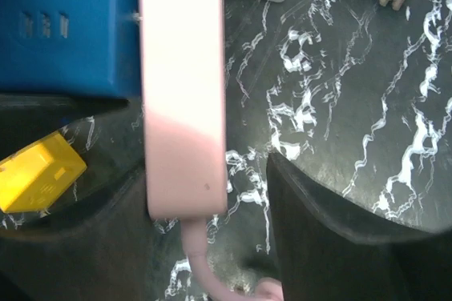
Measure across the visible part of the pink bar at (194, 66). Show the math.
True span ≈ 2.7 cm
Edges: (142, 67), (224, 66)
Span in pixels = √((224 - 142)² + (67 - 66)²) = 82 px
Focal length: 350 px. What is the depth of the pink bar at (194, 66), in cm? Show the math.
Distance = focal length × true span / span in pixels = 350 × 2.7 / 82 = 11.5 cm
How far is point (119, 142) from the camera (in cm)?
33.8
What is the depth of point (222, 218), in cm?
30.8
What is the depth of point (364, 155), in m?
0.303
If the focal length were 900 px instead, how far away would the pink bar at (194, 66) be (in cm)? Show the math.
Distance = focal length × true span / span in pixels = 900 × 2.7 / 82 = 29.6 cm
